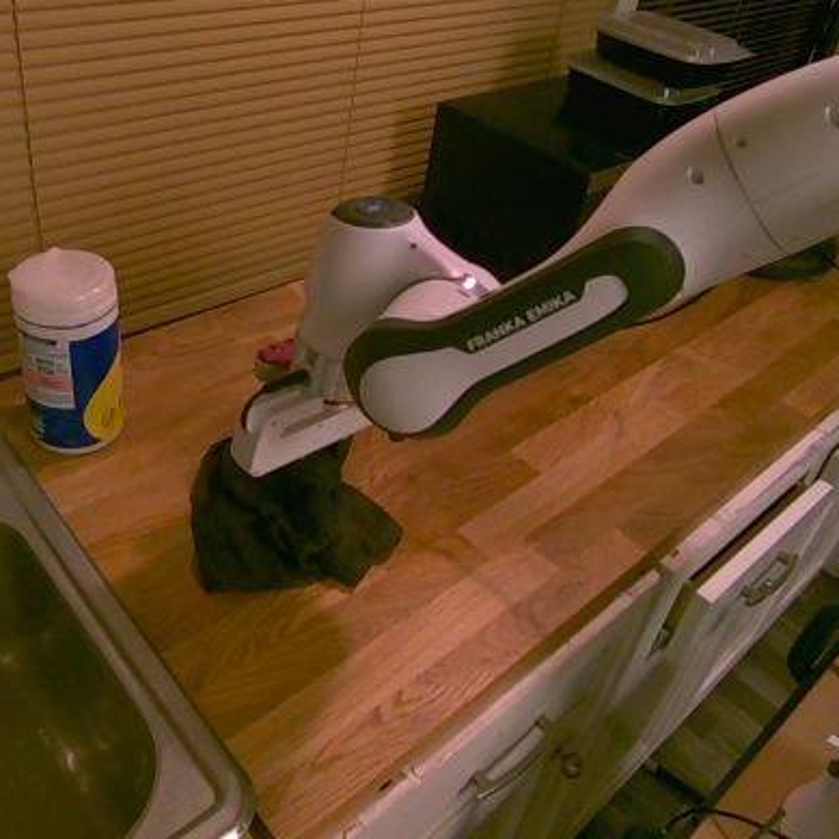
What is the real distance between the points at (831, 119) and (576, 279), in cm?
17.0
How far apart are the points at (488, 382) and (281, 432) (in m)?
0.23
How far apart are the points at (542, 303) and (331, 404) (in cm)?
28.7
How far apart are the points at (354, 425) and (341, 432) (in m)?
0.02
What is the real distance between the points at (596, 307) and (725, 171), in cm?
11.4
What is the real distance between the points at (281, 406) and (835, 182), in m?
0.45
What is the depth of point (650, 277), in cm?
54.6
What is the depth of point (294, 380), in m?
0.77
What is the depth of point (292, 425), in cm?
78.9
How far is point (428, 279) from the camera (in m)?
0.71
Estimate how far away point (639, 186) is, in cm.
56.6
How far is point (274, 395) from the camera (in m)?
0.77
